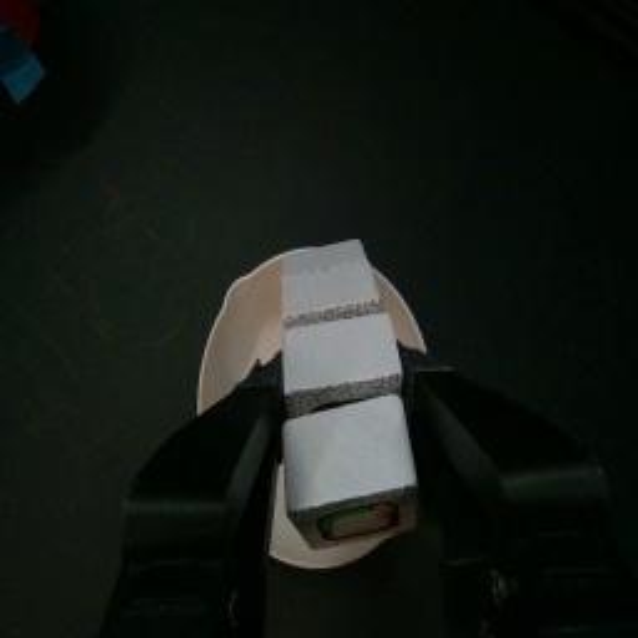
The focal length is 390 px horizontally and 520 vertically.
The distance from the camera to the spot at pixel <143, 148> comes out to 26.2 cm.
The spot at pixel <584, 507> lies at roughly 7.2 cm from the camera.
From the camera's viewpoint, the farther of the spot at pixel <203, 392> and the spot at pixel <507, 36> is the spot at pixel <507, 36>.
Going straight from the spot at pixel <584, 507> to the spot at pixel <203, 392> covers 17.3 cm.
The depth of the spot at pixel <41, 90> is 27.2 cm.
In terms of distance to the camera, between the spot at pixel <387, 110> and the spot at pixel <621, 419> the larger belongs to the spot at pixel <387, 110>.
Going straight from the spot at pixel <41, 90> to the spot at pixel <387, 110> covers 24.2 cm.
